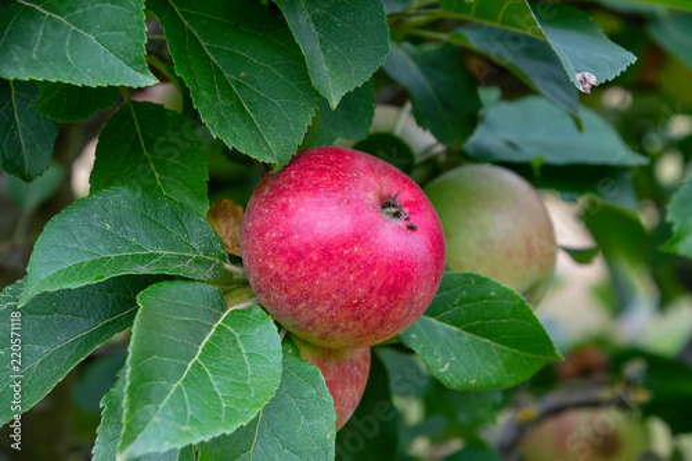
the green apple at pixel [496, 227] width ... 2.7 inches
the red apple at pixel [342, 248] width ... 2.8 inches
more distant: the green apple at pixel [496, 227] or the red apple at pixel [342, 248] ... the green apple
true distance the red apple at pixel [342, 248] to the green apple at pixel [496, 227] ... 5.6 inches
